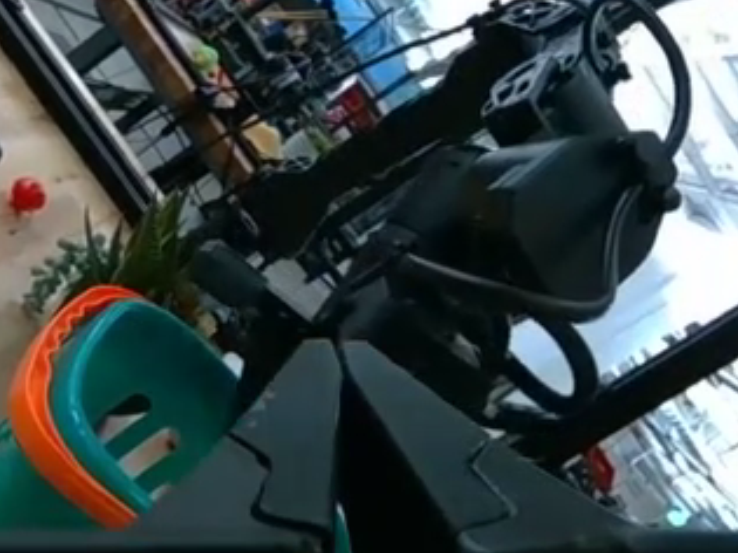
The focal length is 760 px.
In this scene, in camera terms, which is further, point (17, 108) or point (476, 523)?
point (17, 108)

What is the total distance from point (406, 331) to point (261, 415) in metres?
0.282

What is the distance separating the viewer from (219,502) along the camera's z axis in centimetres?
6.2

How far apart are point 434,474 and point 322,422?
1.4 cm

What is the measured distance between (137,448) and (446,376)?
0.570 feet

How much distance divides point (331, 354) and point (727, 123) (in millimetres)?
4395

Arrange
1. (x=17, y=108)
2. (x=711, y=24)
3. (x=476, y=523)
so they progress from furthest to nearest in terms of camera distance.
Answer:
1. (x=711, y=24)
2. (x=17, y=108)
3. (x=476, y=523)

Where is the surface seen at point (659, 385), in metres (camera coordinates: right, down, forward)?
(0.277, 0.104, 0.771)

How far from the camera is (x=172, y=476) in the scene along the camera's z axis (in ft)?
1.357

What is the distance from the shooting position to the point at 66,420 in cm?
25.6

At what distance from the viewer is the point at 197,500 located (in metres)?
0.062

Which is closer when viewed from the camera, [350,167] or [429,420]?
[429,420]

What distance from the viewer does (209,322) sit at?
50.3cm

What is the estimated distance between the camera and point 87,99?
2.620ft

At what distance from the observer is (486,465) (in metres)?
0.072

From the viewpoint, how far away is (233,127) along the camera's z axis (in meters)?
1.761

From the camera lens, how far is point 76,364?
28.0 cm

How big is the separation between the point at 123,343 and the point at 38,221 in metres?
0.229

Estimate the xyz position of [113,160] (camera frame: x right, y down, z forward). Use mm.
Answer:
(-270, -123, 773)

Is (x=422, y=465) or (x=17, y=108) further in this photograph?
(x=17, y=108)

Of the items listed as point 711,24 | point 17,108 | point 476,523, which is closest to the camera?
point 476,523

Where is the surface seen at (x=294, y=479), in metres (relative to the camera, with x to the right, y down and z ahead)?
(-0.007, 0.018, 0.067)

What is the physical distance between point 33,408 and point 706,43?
166.03 inches
